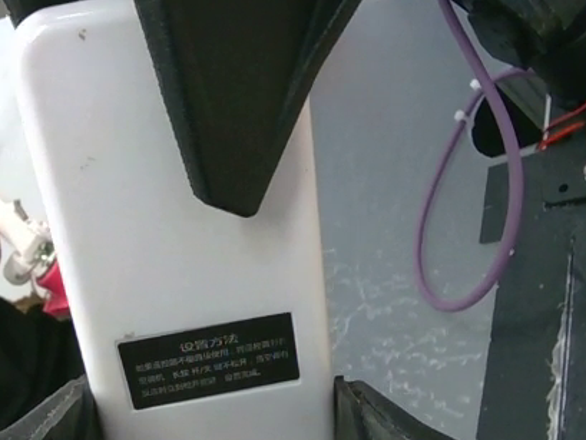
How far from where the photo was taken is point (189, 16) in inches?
3.48

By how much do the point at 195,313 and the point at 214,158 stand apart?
0.038 meters

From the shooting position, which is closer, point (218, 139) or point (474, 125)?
point (218, 139)

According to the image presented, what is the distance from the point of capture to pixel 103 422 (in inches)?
5.05

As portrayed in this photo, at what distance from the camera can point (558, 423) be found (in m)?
0.355

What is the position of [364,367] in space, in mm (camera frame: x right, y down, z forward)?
(54, 113, 479)

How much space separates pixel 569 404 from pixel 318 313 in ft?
0.929

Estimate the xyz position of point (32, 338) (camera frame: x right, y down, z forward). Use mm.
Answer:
(-445, 202, 1012)

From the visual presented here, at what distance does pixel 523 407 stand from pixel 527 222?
0.125 m

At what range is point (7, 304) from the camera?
1008 millimetres

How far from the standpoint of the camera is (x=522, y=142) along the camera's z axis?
469 millimetres

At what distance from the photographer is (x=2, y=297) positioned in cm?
101.6

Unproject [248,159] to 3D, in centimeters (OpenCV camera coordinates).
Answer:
(-0.8, -1.0, 10.4)

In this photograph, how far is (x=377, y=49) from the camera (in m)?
0.688

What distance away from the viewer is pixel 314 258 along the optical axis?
0.416ft

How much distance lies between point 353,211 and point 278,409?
454 millimetres

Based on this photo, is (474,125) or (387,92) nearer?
(474,125)

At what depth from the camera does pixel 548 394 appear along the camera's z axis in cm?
36.7

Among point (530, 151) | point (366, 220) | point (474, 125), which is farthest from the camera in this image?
point (366, 220)

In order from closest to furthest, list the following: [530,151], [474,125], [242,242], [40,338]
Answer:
[242,242], [530,151], [474,125], [40,338]

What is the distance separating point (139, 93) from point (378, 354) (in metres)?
0.398

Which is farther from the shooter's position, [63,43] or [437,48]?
[437,48]

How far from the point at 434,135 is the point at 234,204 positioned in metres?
0.466
